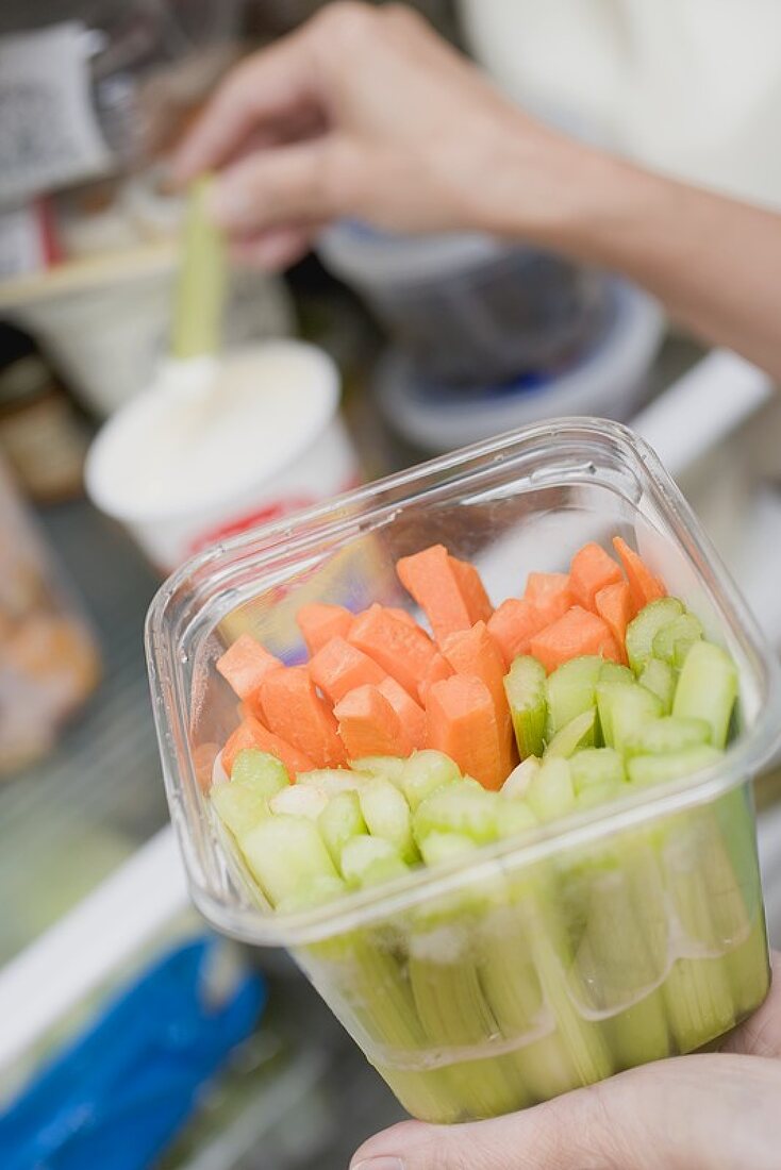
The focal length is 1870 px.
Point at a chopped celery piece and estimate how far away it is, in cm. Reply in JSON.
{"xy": [708, 689], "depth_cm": 41.7}
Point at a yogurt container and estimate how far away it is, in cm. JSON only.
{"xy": [223, 449], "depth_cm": 63.6}
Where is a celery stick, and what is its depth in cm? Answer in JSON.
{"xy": [625, 956], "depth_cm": 43.7}
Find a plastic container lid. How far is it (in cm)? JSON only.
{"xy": [531, 390], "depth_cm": 75.5}
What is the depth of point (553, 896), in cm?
42.0
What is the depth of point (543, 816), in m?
0.412
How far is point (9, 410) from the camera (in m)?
0.744
